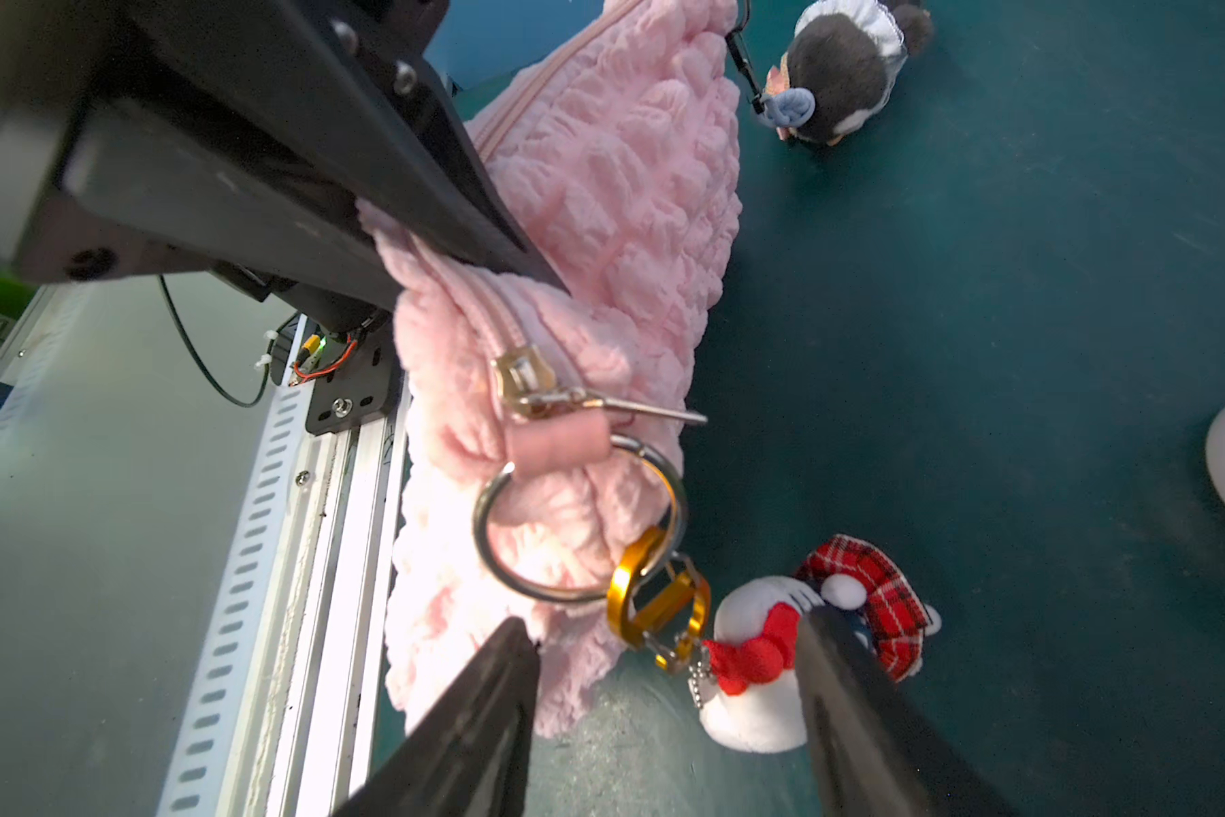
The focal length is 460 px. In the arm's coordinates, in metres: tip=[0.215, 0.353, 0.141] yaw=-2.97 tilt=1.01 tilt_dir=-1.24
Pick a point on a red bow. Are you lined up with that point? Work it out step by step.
Red bow: at (755, 662)
Going straight down, the gripper lands at: (726, 664)
Gap right in the picture ≈ 0.017 m
Gap up in the picture ≈ -0.001 m
Picture right, in the arm's axes = (cos(yaw), sin(yaw)) = (cos(-2.97), sin(-2.97)) = (-0.985, -0.171)
Picture up, in the arm's axes = (-sin(yaw), cos(yaw)) = (0.171, -0.985)
Move = gap right * picture right + gap up * picture up = 0.017 * (-0.985, -0.171) + (-0.001) * (0.171, -0.985) = (-0.017, -0.002) m
New position = tip + move = (0.215, 0.353) + (-0.017, -0.002) = (0.198, 0.351) m
Distance to move = sqrt((-0.017)^2 + (-0.002)^2) = 0.017 m
Lined up (within 0.02 m)? 0.017 < 0.02, so yes
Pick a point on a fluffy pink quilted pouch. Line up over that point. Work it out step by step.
Fluffy pink quilted pouch: at (606, 137)
Going straight down, the gripper lands at: (726, 664)
Gap right in the picture ≈ -0.010 m
Gap up in the picture ≈ 0.126 m
Picture right, in the arm's axes = (cos(yaw), sin(yaw)) = (cos(-2.97), sin(-2.97)) = (-0.985, -0.171)
Picture up, in the arm's axes = (-sin(yaw), cos(yaw)) = (0.171, -0.985)
Move = gap right * picture right + gap up * picture up = -0.010 * (-0.985, -0.171) + 0.126 * (0.171, -0.985) = (0.031, -0.122) m
New position = tip + move = (0.215, 0.353) + (0.031, -0.122) = (0.246, 0.231) m
Distance to move = sqrt(0.031^2 + (-0.122)^2) = 0.126 m
Already lined up (within 0.02 m)? 0.126 >= 0.02, so no
